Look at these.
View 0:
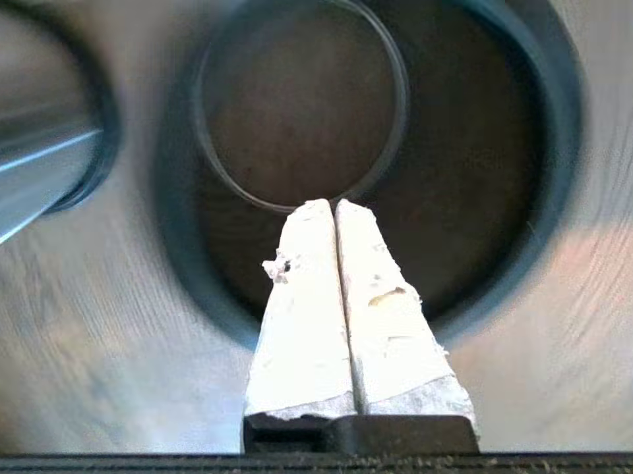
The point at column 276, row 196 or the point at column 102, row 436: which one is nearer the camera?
The point at column 276, row 196.
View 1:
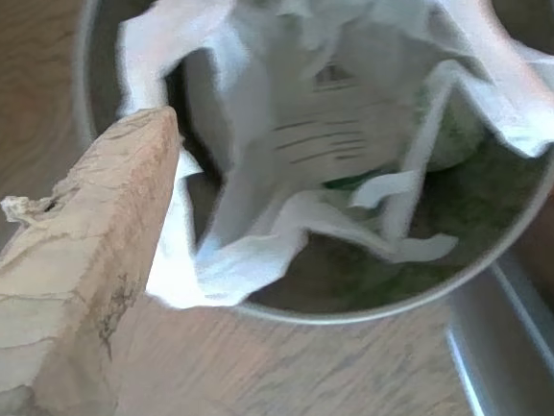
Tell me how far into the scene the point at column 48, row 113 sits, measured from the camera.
59.2 cm.
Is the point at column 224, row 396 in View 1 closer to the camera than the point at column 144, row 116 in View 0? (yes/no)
No.
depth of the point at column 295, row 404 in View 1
63.9 cm.
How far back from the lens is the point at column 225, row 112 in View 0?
49.2 cm.
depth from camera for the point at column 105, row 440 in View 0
62.3 cm.
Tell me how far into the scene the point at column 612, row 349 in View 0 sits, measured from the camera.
72.4 cm.
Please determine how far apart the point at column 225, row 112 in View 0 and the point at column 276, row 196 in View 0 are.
11.6 cm.
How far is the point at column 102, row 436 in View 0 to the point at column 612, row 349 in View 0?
82.4 cm.
